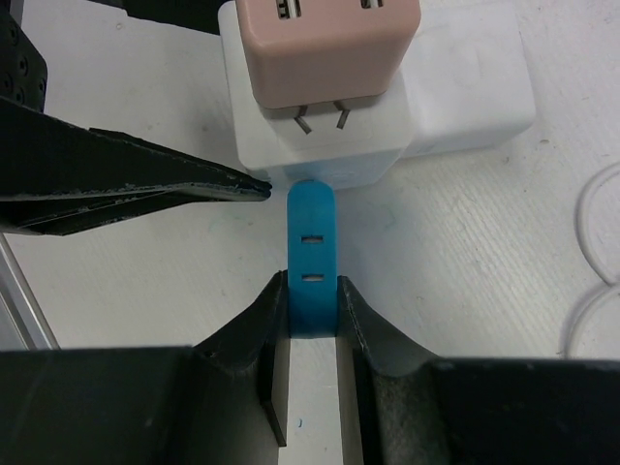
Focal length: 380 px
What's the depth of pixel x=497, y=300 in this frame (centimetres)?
18.7 cm
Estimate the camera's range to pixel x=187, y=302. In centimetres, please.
22.6 cm
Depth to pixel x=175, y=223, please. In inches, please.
8.8 in
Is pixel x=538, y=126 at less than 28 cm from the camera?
yes
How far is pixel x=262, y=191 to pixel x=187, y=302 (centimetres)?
11.8 cm
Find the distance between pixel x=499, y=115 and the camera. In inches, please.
5.8 in
